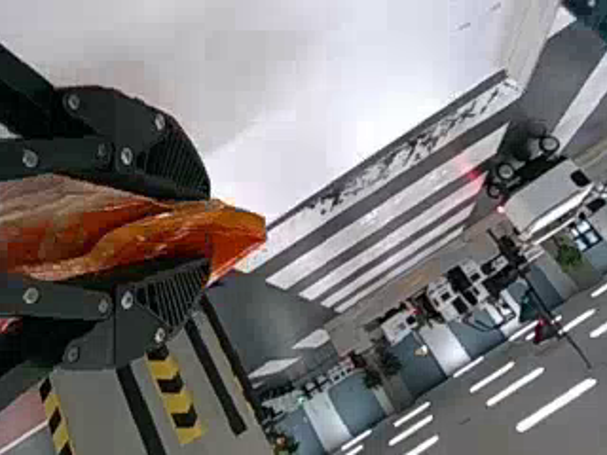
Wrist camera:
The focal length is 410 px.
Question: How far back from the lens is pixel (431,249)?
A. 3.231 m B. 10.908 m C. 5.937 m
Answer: C

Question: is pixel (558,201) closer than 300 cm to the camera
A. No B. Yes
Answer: A

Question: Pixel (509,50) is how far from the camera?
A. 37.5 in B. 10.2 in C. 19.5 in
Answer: C

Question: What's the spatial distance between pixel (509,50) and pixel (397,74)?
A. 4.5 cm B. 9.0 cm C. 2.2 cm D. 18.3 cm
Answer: D

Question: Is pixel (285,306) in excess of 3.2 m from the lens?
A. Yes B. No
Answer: A

